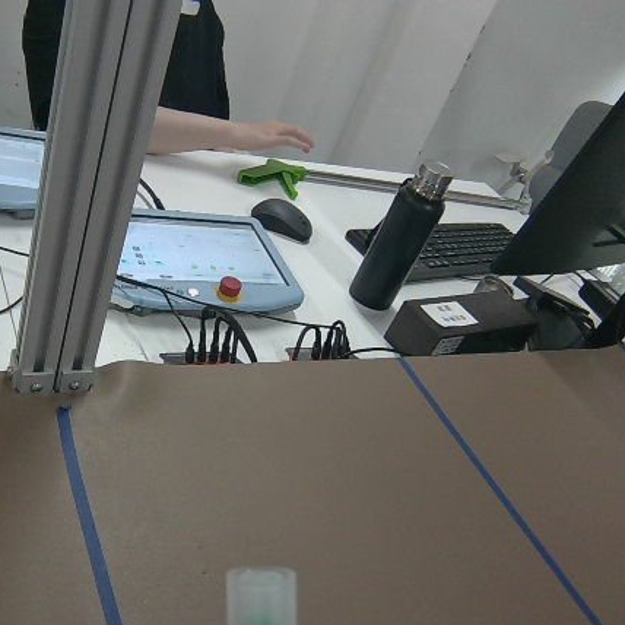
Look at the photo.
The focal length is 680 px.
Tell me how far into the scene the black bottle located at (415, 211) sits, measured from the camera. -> 0.944 meters
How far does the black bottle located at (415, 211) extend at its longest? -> 0.228 meters
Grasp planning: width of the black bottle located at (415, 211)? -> 0.067 meters
